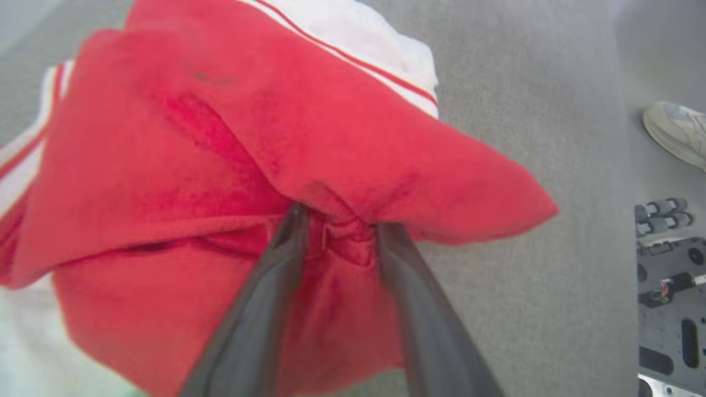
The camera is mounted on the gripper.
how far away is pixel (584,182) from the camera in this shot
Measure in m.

Around 0.18m.

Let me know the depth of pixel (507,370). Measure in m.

Estimated at 0.12m.

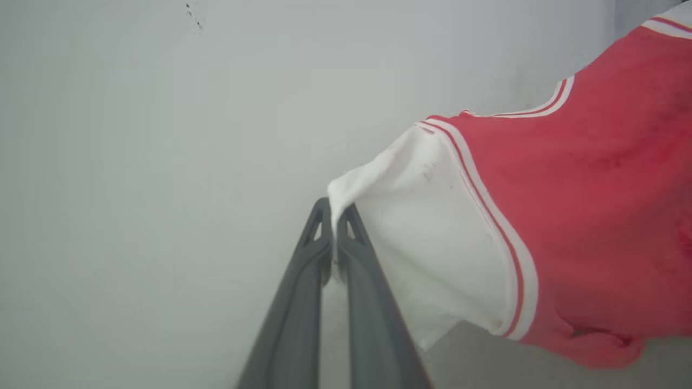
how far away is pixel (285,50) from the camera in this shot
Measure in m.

Around 0.40m.

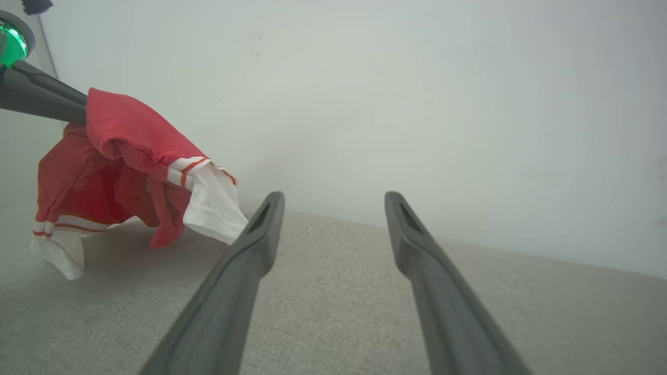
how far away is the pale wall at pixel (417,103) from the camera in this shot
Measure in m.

Around 0.44m.

